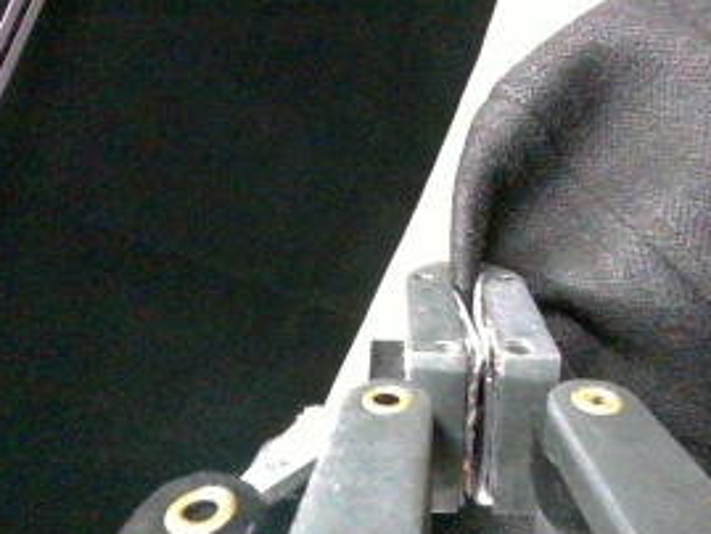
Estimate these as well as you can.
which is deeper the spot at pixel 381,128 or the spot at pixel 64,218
the spot at pixel 381,128
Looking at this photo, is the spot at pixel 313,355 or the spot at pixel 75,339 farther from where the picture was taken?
the spot at pixel 313,355
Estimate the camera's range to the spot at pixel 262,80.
~1179 mm
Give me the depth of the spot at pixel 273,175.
~1246 mm
